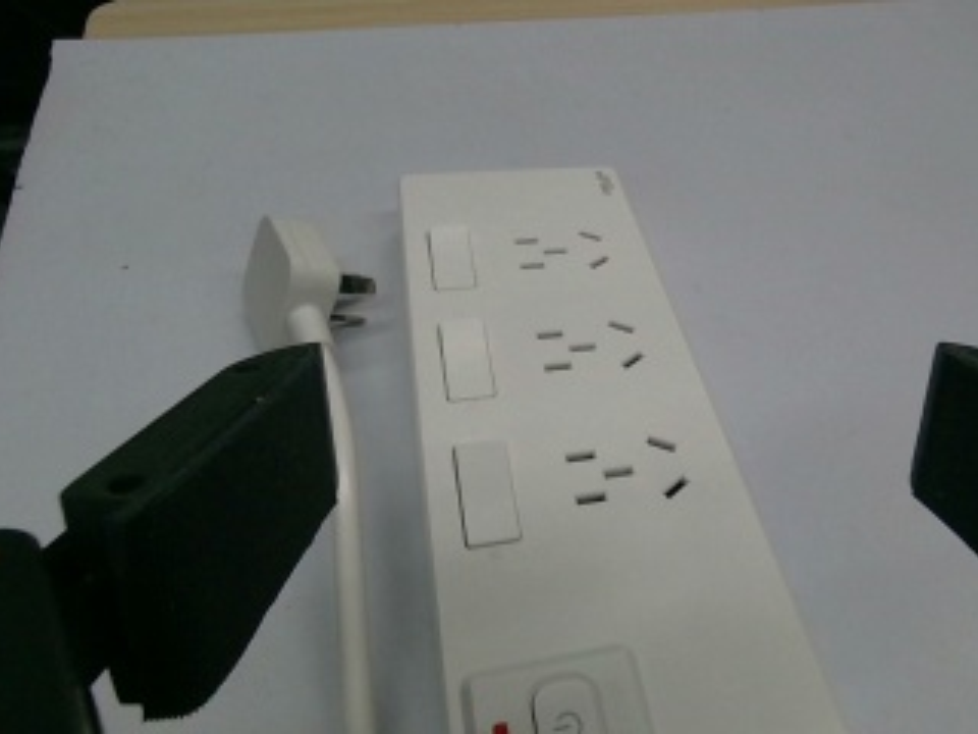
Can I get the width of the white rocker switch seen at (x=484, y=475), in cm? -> 1.3 cm.
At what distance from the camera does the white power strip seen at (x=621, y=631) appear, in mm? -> 152 mm.
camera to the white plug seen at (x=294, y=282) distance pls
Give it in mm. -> 199 mm.
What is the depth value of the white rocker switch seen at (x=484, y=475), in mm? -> 173 mm.
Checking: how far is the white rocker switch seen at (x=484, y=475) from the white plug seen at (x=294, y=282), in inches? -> 3.3 in.
